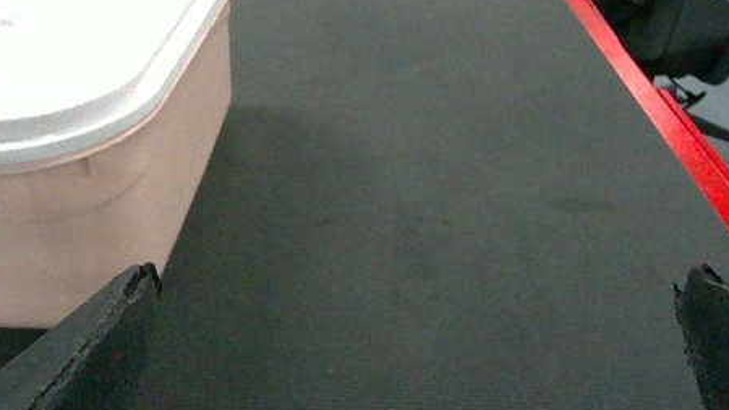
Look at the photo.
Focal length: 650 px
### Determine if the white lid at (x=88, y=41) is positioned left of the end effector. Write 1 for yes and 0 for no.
1

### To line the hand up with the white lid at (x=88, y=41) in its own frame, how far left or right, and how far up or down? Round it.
Left: 15 centimeters and down: 5 centimeters.

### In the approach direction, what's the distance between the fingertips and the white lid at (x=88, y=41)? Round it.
Roughly 23 centimeters.

